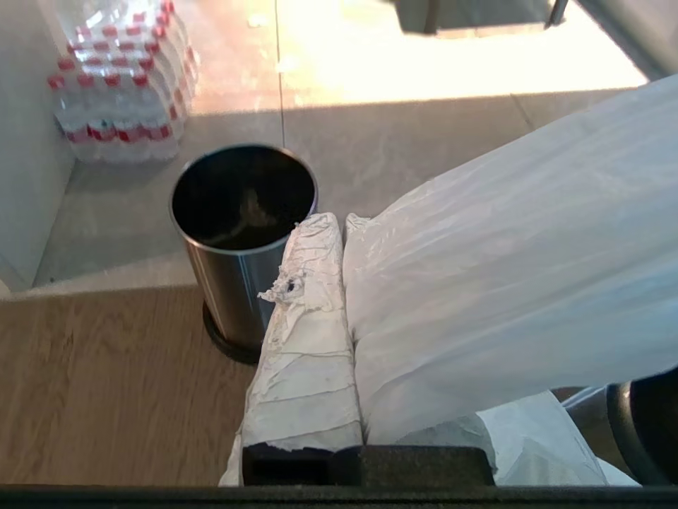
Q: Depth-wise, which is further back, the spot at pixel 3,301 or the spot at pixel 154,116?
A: the spot at pixel 154,116
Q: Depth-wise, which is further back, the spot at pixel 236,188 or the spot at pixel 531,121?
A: the spot at pixel 531,121
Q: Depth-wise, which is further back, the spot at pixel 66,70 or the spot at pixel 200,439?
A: the spot at pixel 66,70
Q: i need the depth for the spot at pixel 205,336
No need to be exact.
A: 813 mm
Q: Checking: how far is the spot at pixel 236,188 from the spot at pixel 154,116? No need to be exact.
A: 426 mm
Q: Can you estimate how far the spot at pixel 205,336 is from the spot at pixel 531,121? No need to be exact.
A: 967 mm
